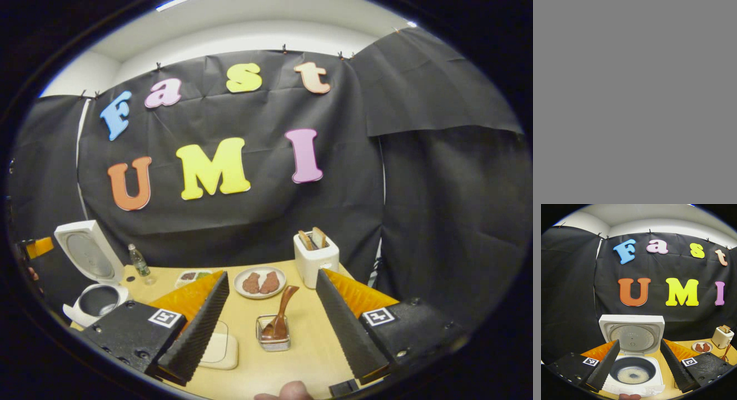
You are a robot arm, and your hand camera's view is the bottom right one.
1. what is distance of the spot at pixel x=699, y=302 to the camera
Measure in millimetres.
About 694 mm
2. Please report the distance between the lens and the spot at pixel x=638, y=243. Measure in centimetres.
About 73.4 cm
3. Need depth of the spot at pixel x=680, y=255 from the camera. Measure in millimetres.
About 678 mm
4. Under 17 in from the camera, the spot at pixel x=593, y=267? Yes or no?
No
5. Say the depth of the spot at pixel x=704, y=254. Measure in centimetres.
About 60.1 cm
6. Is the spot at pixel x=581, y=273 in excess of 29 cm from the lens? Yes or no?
Yes
